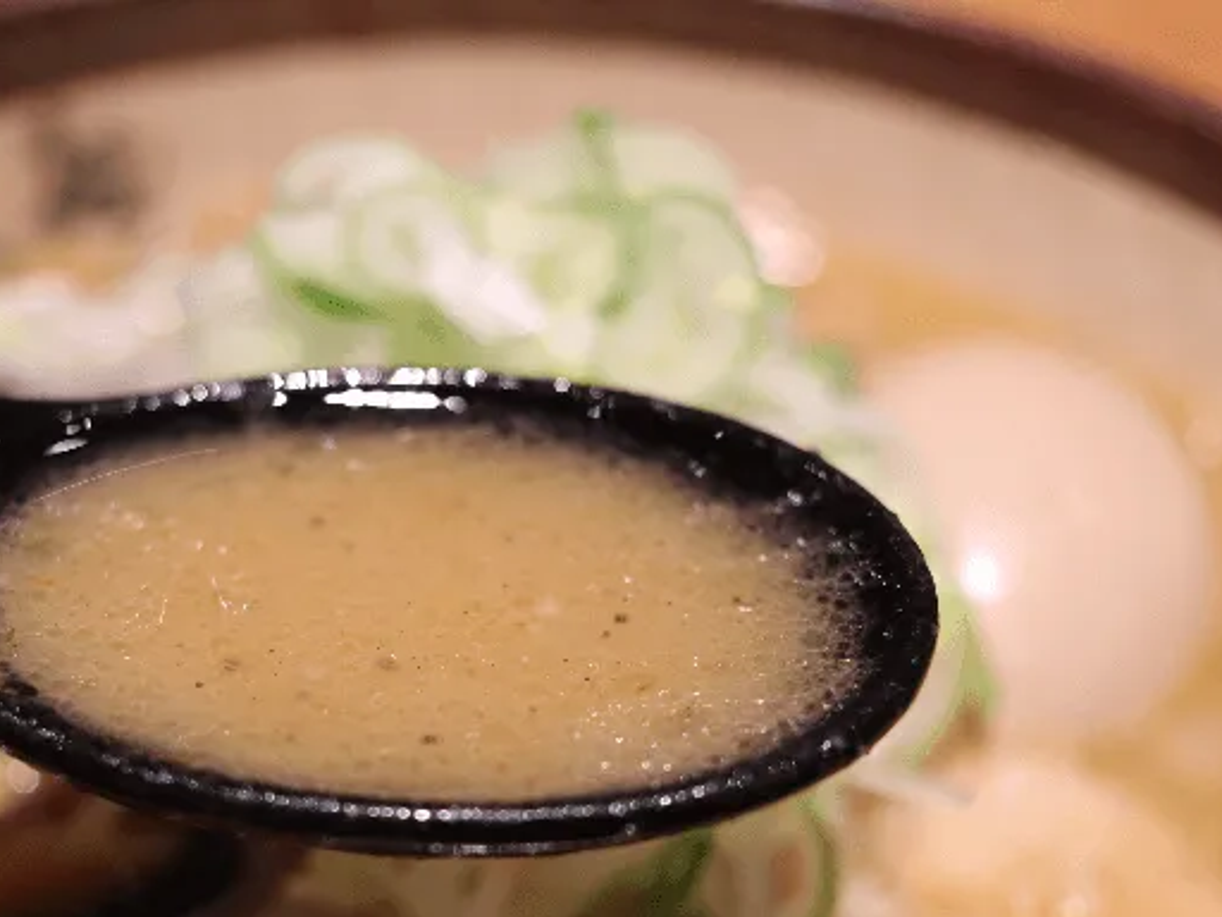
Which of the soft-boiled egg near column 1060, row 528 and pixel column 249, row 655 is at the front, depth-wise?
The closer one is pixel column 249, row 655.

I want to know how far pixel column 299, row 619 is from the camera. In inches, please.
Looks like 8.5 inches.

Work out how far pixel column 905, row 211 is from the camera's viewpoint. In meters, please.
It's 0.325 meters away.

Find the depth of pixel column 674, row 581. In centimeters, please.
22.1 centimeters.

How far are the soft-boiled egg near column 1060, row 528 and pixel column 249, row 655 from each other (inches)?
They're about 4.3 inches apart.

